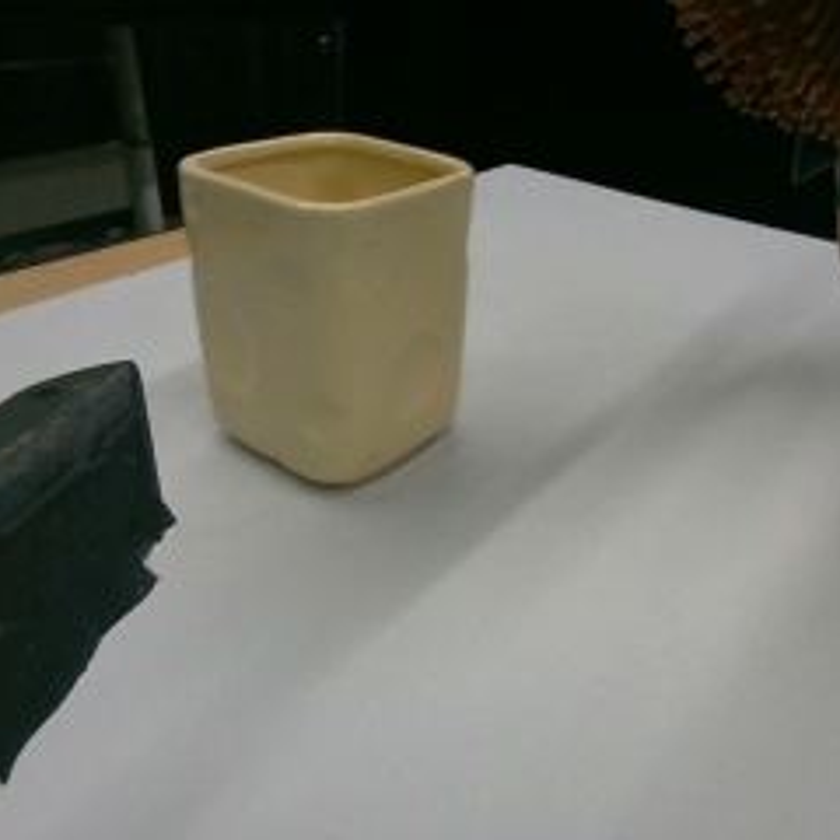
How much jaw opening does the cup require, in inches? Roughly is fine. Write numbers in words.
Answer:
four inches
Give the true size of the cup along its longest axis. Use inches. Roughly is fine. Write numbers in words.
Answer:
five inches
